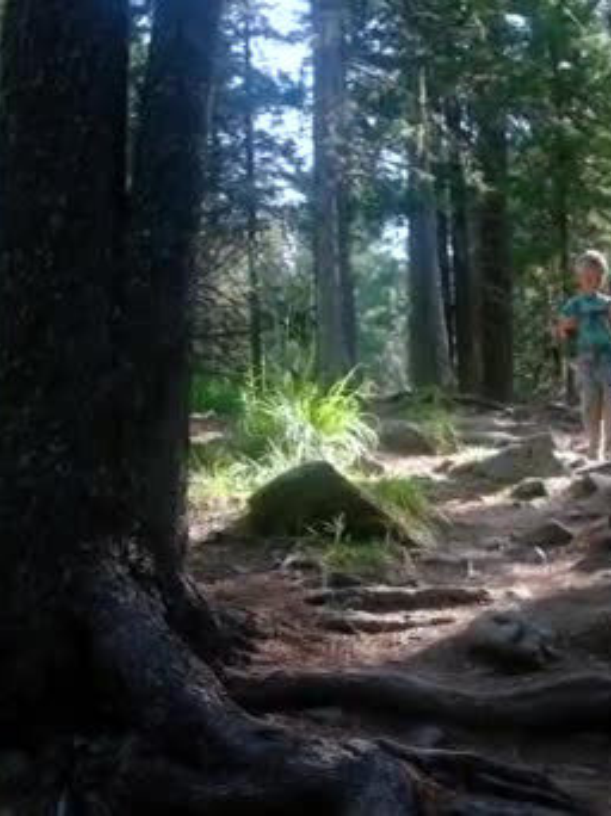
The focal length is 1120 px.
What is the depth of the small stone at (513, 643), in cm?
503.5
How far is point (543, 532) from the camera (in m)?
7.375
